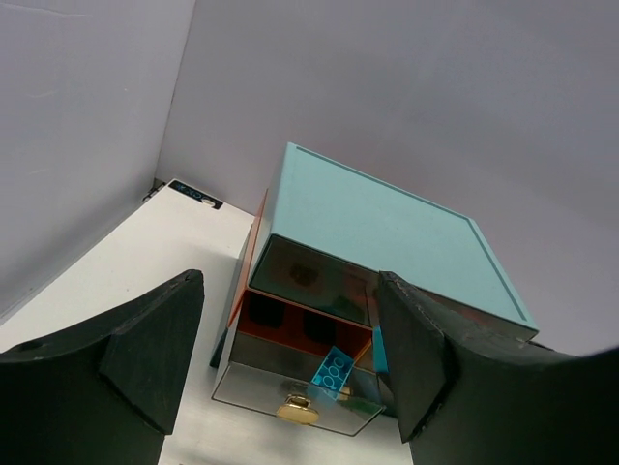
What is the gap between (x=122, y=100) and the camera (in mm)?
534

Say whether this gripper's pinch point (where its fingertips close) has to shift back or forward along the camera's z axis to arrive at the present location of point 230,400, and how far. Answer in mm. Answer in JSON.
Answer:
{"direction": "forward", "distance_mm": 220}

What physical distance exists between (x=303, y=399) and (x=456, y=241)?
306mm

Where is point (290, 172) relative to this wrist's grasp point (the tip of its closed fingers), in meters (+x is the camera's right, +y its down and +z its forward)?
(-0.009, -0.096, 0.327)

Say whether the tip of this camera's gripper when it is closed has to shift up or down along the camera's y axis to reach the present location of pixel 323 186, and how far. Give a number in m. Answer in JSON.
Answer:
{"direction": "up", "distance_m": 0.081}

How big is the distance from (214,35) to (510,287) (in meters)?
0.59

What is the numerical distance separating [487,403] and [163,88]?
27.65 inches

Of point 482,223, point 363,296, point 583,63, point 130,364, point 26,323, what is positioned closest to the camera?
point 130,364

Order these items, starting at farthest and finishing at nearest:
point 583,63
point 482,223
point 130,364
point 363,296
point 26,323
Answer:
point 482,223 → point 583,63 → point 26,323 → point 363,296 → point 130,364

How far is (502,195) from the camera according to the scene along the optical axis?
0.68 m

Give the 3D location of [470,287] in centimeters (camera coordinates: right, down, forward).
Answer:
(19.7, 6.0, 44.2)

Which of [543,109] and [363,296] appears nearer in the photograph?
[363,296]

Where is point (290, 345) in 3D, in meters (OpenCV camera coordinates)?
(-0.014, 0.132, 0.460)

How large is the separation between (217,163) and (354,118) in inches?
11.11

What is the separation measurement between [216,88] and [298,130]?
16.4 centimetres

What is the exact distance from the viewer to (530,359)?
0.06m

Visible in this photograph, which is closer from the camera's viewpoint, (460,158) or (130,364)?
(130,364)

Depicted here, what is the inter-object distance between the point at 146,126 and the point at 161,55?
120 millimetres

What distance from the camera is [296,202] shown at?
16.74 inches

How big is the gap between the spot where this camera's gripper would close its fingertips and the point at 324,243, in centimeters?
23.9

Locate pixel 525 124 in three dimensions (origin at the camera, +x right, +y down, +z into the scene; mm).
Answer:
(367, -183, 618)

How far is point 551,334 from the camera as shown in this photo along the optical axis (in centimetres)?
82.1

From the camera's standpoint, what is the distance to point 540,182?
66.1 cm

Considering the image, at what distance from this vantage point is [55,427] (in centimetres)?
6.4

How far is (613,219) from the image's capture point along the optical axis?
2.201 feet

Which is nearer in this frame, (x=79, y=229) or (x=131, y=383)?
(x=131, y=383)

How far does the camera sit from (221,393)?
363 millimetres
